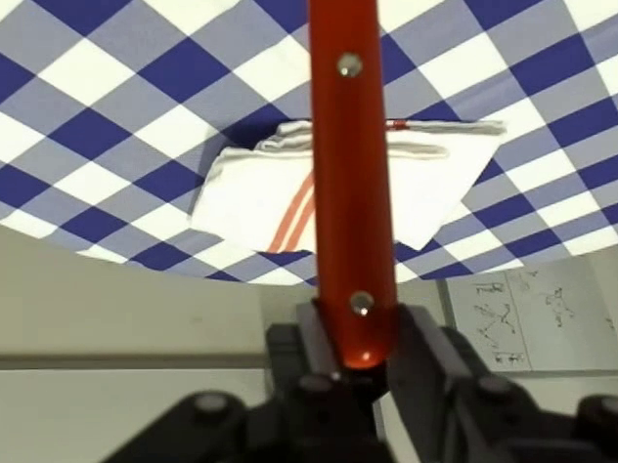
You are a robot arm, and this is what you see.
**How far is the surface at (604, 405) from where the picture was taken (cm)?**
~12.6 cm

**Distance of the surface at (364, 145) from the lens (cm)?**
~16.8 cm

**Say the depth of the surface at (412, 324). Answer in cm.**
~16.1 cm

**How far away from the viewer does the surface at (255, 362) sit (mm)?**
~1335 mm

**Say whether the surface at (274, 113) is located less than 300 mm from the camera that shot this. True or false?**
false

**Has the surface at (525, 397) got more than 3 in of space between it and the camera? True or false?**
true

